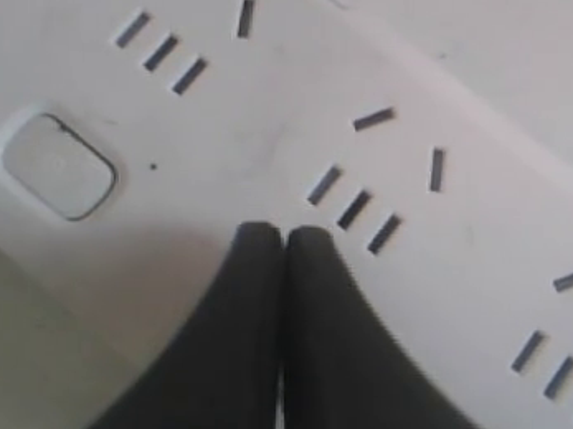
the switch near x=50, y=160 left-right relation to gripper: left
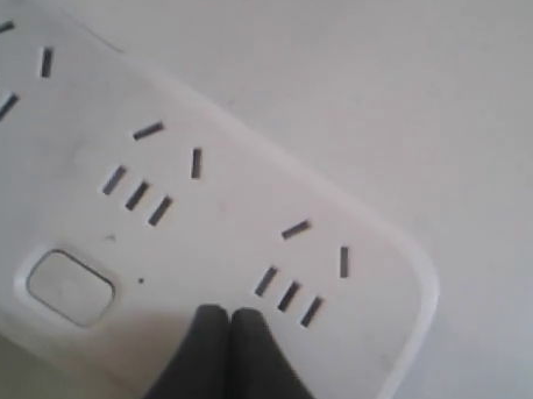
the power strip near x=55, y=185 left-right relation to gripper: left
